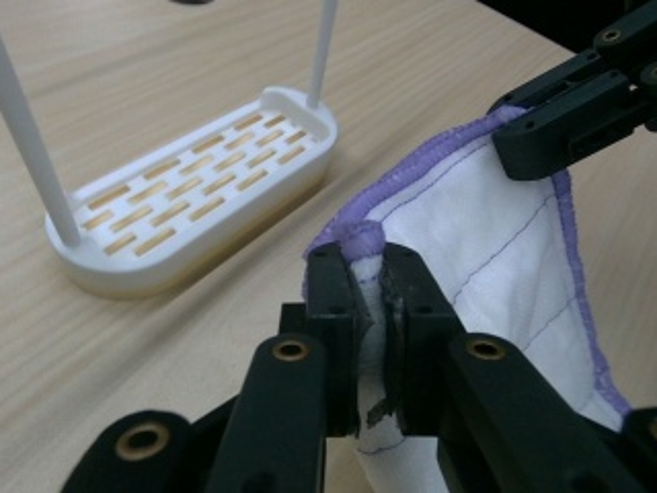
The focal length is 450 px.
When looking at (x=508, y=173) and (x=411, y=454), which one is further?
(x=508, y=173)

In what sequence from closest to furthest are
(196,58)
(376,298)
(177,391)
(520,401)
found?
(520,401) → (376,298) → (177,391) → (196,58)

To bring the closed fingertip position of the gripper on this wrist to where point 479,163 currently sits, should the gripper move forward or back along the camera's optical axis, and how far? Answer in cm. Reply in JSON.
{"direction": "forward", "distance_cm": 2.7}

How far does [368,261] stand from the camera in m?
0.098

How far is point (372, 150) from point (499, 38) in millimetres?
236

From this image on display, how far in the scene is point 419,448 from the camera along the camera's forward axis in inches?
3.74

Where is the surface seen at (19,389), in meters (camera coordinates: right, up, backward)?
(-0.120, -0.056, -0.171)

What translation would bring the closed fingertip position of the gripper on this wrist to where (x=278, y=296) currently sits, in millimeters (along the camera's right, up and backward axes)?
(-33, -17, -104)

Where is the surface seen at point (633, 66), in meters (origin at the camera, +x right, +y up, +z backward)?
(0.101, 0.059, -0.147)

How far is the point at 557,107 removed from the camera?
139 mm

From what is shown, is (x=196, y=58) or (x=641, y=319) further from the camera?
(x=196, y=58)

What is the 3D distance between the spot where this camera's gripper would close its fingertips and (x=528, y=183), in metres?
0.081

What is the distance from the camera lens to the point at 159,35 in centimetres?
32.5

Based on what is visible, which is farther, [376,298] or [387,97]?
[387,97]

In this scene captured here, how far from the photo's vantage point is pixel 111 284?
0.620 ft

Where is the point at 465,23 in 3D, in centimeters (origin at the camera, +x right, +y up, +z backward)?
(13.3, 21.7, -43.4)

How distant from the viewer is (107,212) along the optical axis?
212 millimetres

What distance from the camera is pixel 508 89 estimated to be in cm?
37.8

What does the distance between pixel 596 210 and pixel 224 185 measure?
0.816ft

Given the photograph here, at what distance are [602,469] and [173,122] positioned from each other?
27.9cm

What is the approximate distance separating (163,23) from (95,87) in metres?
0.092

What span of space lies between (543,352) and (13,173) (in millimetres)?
260

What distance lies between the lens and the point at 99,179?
0.219m

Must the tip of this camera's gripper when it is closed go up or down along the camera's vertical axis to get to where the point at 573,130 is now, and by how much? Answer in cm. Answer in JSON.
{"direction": "up", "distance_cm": 4.4}

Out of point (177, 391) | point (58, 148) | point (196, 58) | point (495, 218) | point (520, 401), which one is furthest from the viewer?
point (196, 58)

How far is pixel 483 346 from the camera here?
0.068 meters

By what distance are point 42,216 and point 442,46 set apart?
34.5 centimetres
